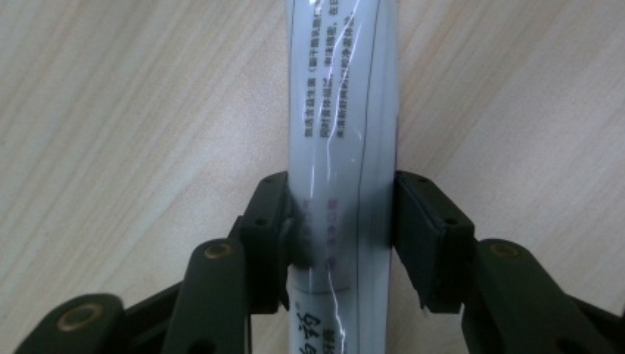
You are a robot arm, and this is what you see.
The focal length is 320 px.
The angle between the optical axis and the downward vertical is 8°.
